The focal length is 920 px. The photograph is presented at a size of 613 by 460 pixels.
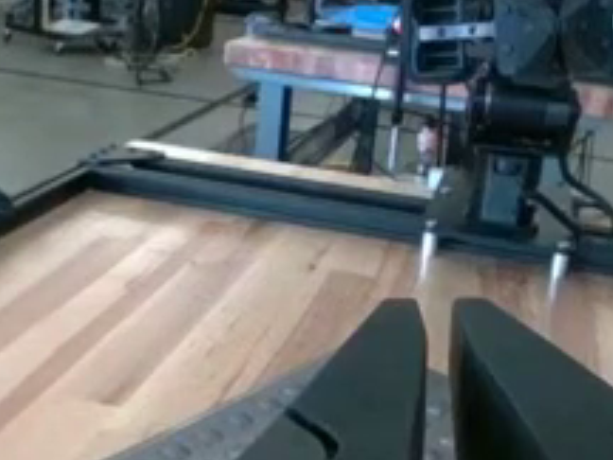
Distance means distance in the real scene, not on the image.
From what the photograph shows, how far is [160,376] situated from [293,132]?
4.769 feet

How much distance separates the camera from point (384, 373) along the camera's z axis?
8.4cm

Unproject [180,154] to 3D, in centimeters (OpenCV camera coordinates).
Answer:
(-12.6, -7.7, 93.9)

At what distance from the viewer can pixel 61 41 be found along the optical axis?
16.974 feet

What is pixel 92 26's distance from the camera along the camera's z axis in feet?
16.503

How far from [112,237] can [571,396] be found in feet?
2.264

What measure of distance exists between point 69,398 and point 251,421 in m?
0.160

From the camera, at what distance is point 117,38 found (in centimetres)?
509.3

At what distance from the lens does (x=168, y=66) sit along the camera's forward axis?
15.573 ft

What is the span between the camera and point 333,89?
69.64 inches

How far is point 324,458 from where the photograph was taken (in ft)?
0.227

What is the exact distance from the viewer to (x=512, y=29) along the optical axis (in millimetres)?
581

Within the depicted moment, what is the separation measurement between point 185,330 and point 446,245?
280mm

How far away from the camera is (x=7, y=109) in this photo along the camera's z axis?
418.5 centimetres

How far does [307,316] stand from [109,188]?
12.07 inches

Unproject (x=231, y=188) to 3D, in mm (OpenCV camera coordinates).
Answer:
(-68, -39, 852)

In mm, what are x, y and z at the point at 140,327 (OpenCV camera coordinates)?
(-104, 61, 592)
